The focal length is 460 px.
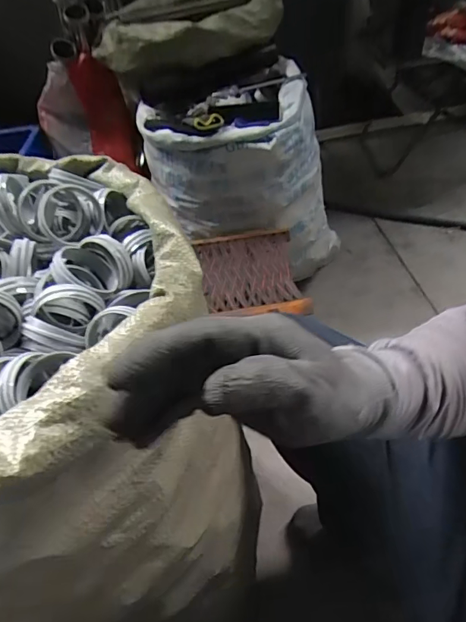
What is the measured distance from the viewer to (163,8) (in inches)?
42.71

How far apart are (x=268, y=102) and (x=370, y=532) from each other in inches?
34.12

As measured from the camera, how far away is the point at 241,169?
957 mm

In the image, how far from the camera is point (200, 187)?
978mm

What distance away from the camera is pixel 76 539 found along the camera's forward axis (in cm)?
33.0

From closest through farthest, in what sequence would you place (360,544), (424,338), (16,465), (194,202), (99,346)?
(16,465) < (99,346) < (424,338) < (360,544) < (194,202)

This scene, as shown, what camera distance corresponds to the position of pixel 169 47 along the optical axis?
1.01 m

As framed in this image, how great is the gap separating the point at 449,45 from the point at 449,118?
46.5 centimetres

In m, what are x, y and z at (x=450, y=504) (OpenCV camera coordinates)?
(0.222, 0.197, 0.465)

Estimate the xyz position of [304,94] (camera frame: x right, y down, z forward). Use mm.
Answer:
(150, -455, 958)

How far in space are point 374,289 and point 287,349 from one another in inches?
42.41

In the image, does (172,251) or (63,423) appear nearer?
(63,423)

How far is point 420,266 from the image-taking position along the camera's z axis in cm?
132.4

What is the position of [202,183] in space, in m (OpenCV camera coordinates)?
(-0.064, -0.270, 0.968)

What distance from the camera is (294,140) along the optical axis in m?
0.96

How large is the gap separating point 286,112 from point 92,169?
1.801 ft

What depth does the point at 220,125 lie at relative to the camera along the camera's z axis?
90.8 cm

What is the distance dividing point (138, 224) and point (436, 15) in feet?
3.89

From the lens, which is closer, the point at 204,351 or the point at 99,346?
the point at 204,351

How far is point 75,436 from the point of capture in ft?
0.96

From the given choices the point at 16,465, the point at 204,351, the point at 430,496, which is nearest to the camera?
the point at 204,351

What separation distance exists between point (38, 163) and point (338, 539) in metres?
0.75

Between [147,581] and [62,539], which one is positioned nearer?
[62,539]
